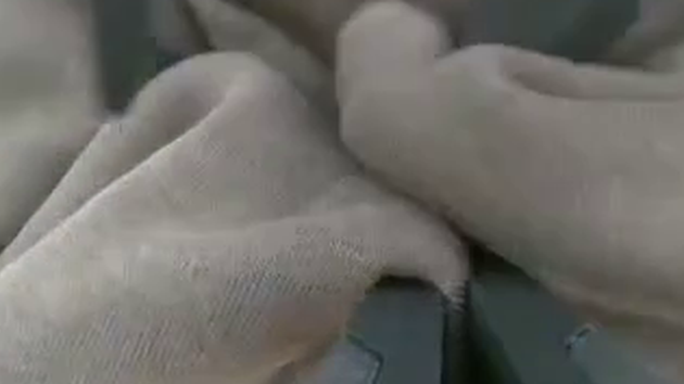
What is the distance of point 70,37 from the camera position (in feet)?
0.465

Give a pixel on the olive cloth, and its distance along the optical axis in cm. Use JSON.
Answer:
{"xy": [213, 213], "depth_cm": 10.7}

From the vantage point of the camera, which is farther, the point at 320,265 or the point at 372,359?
the point at 320,265

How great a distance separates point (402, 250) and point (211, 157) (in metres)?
0.036

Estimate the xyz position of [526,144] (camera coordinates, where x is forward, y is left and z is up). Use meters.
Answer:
(0.096, -0.026, 0.007)

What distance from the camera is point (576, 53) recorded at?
0.108 meters

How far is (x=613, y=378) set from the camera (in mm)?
64

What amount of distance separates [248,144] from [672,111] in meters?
0.064

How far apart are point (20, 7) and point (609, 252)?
120 millimetres

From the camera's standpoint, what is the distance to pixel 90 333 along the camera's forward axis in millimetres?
100

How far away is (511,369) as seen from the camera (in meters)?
0.068

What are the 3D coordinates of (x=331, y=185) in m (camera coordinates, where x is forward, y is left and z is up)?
(0.111, 0.002, 0.001)

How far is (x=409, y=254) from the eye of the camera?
3.62 inches

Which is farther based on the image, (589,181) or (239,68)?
(239,68)

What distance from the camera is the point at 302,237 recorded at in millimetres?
96

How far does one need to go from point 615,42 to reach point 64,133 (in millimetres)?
102

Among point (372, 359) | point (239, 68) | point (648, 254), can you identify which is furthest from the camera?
point (239, 68)

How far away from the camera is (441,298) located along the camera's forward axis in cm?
8.5
